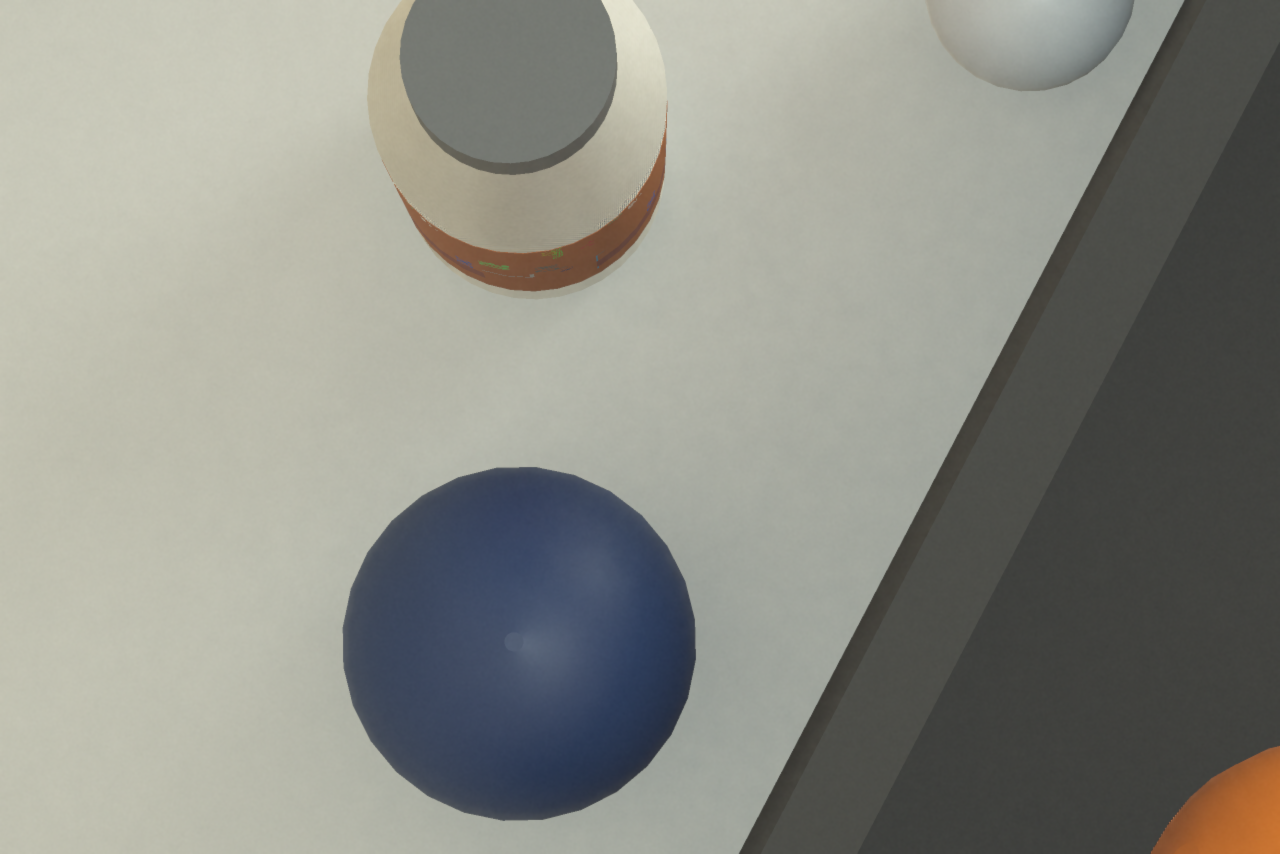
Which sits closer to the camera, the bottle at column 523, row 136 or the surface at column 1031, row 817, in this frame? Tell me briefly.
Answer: Closer: the bottle at column 523, row 136
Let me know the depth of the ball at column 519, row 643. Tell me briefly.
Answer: About 625mm.
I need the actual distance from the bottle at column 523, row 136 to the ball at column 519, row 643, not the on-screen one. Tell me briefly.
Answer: Best guess: 97mm.
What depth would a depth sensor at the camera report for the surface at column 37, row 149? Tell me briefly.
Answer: Estimated at 687mm.
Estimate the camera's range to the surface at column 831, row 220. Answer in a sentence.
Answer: I'd say 686mm.
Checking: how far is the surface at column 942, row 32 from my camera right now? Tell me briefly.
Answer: Somewhere near 667mm.
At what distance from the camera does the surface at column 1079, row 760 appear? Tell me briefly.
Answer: Close to 678mm.
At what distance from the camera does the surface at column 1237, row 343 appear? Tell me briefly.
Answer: Roughly 682mm.
